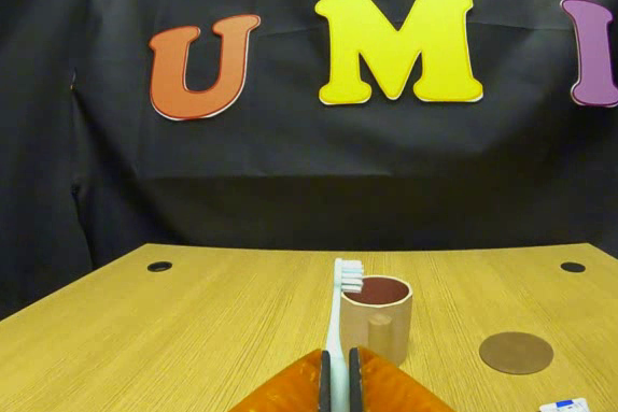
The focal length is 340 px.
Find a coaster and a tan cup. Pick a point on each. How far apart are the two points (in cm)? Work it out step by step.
Coaster: pixel (519, 353), depth: about 32.3 cm
Tan cup: pixel (375, 310), depth: about 30.1 cm
Gap in the image plane: about 18.8 cm
Depth gap = 32.3 - 30.1 = 2.2 cm
Total distance = sqrt(gap in the image plane^2 + depth gap^2) = sqrt(18.8^2 + 2.2^2) = 18.9 cm
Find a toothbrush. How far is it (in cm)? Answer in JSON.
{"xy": [347, 267], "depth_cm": 18.3}
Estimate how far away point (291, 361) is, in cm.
34.6
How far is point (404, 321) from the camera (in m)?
0.318
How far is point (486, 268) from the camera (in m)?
0.567
